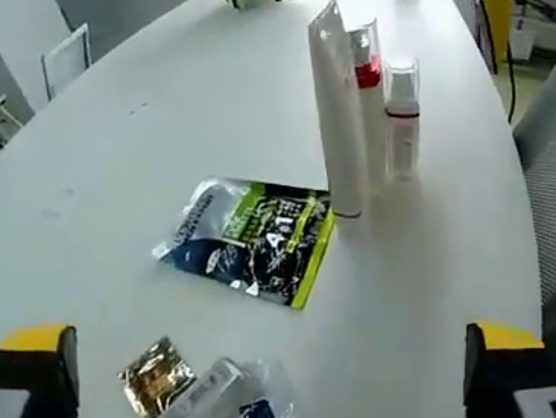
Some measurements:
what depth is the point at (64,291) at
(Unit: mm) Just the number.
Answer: 303
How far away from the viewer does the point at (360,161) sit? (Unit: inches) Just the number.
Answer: 8.3
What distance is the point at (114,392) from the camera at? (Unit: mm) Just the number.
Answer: 219
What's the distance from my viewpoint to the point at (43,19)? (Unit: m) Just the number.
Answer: 1.806
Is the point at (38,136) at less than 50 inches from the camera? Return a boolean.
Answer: true
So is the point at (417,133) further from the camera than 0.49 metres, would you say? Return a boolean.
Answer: false
